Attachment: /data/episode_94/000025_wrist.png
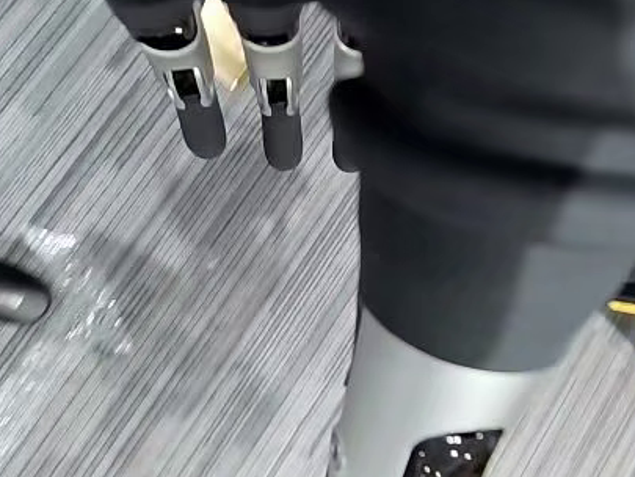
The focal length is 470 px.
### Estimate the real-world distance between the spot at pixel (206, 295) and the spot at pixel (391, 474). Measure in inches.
21.5 in.

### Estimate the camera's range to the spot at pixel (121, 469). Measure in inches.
24.1 in.

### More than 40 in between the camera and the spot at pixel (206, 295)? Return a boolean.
False

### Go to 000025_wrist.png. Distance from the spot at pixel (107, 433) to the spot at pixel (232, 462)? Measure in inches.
6.6 in.

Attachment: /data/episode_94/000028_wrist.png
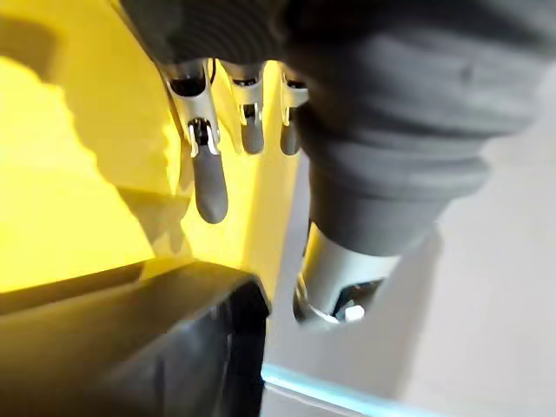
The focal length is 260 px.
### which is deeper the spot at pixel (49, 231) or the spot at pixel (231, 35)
The spot at pixel (49, 231).

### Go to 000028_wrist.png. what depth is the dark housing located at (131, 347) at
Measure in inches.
3.2 in.

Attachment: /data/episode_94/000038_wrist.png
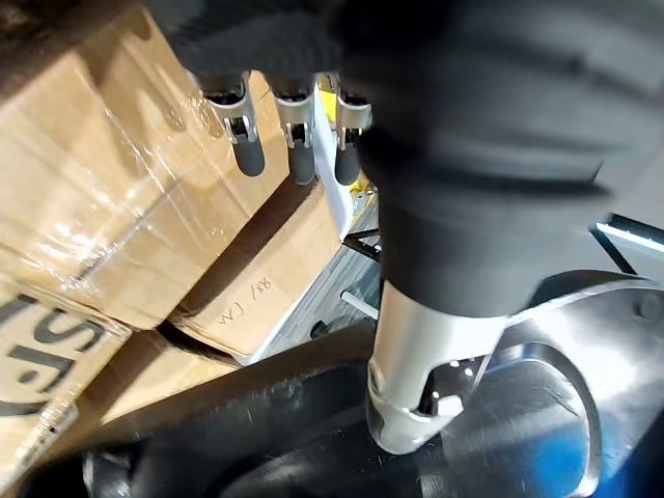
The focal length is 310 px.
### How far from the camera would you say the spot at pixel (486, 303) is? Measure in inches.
2.7 in.

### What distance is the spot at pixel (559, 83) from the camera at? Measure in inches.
1.9 in.

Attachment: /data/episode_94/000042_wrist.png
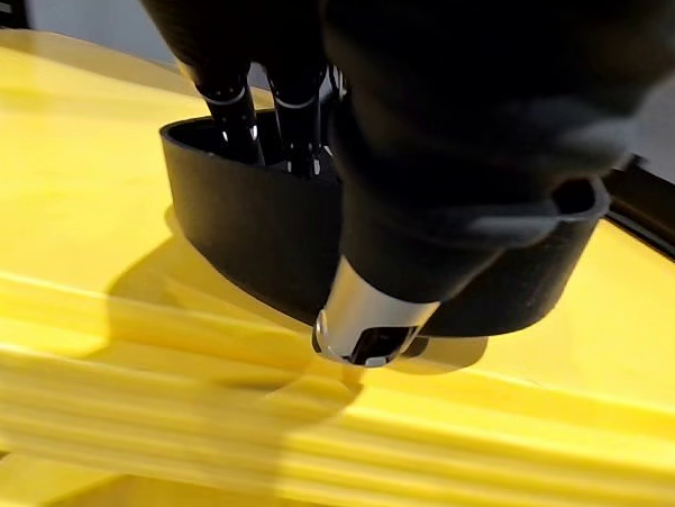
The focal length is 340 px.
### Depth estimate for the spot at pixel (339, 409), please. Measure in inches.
4.4 in.

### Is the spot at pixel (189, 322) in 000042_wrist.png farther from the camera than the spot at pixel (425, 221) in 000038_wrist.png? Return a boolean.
True

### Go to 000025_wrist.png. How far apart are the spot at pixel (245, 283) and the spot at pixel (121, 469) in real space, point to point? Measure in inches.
11.5 in.

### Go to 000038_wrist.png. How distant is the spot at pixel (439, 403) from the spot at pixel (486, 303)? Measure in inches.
1.3 in.

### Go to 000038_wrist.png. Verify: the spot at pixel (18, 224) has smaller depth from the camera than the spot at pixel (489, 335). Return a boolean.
False

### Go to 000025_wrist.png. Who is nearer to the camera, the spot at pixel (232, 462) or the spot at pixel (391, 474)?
The spot at pixel (391, 474).

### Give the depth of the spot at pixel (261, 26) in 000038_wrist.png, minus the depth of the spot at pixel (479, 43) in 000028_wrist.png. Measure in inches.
1.2 in.

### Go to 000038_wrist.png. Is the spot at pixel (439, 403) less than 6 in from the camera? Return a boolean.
True

